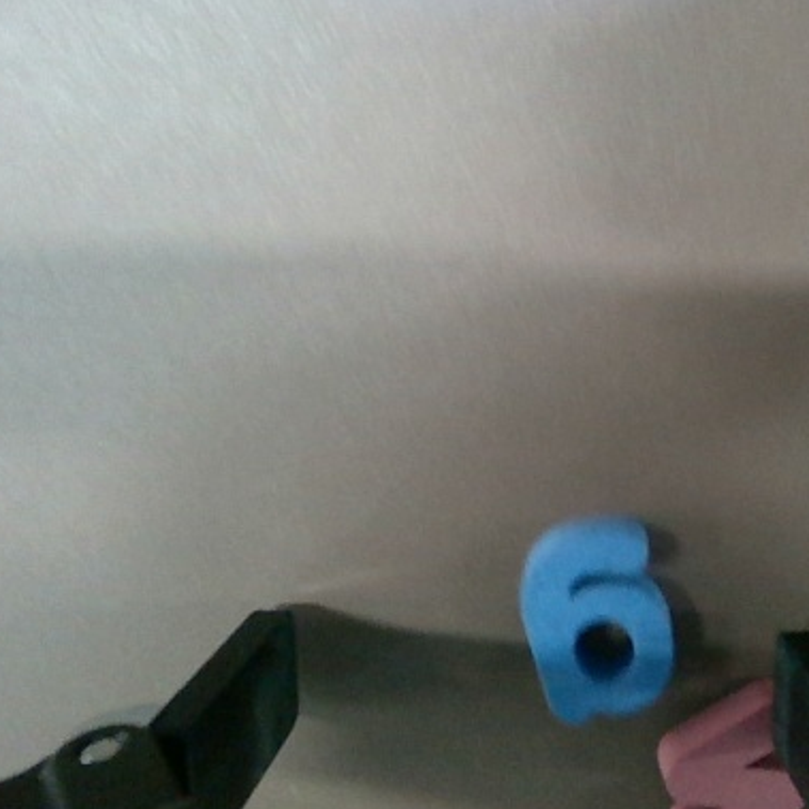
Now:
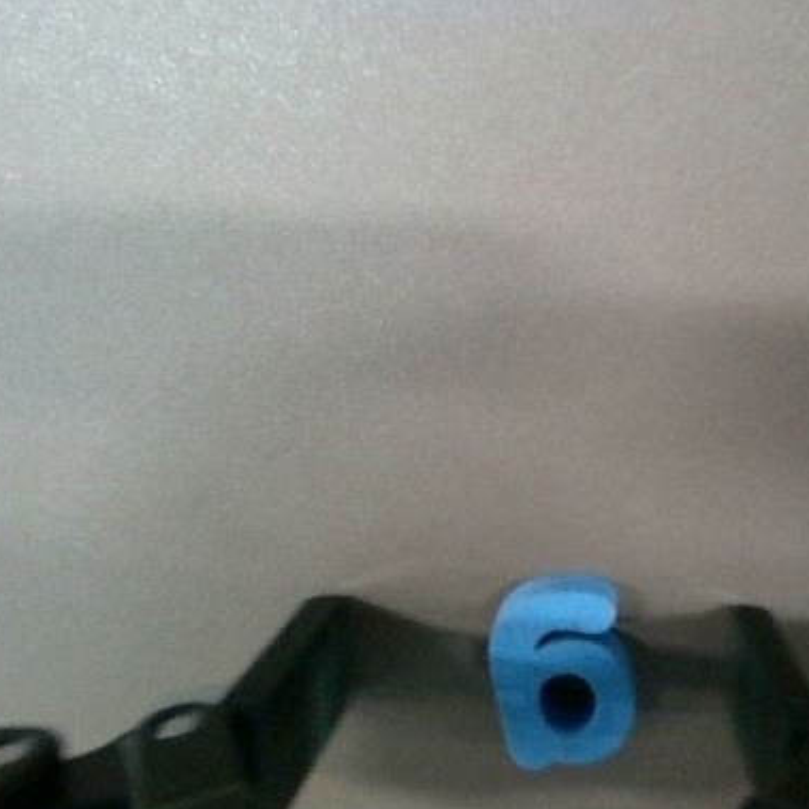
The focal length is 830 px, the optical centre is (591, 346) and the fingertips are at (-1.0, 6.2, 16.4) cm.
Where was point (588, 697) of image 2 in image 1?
[625, 643]
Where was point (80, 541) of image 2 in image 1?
[68, 561]
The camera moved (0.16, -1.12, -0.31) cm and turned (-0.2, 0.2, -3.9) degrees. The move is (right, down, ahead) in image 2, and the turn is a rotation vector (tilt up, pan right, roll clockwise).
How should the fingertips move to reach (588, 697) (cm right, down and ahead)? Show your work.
Match in image 1: (625, 643)
Lens distortion: small
Without the rotation = (625, 643) rotated by (0.2, -0.2, 3.9) degrees = (602, 641)
Disparity in y = 641 − 697 = -56 px
Pixels from centre = 641 − 346 = 295 px
Depth = (focal length × move down − pixels from centre × move ahead) / disparity = (830 × (-1.12) − 295 × (-0.31)) / (-56) = (-929.6 − (-91.45)) / (-56) = -838.15 / (-56) = 15.0 cm
Right of the camera = (x − centre x) × depth / focal length = (588 − 591) × 15.0 / 830 = -0.1 cm
Down from the camera = (y − centre y) × depth / focal length = (697 − 346) × 15.0 / 830 = 6.3 cm
Offset = (right, down, depth) − fingertips = (-0.1, 6.3, 15.0) − (-1.0, 6.2, 16.4) = (0.9, 0.1, -1.4) cm
Between the fingers? yes
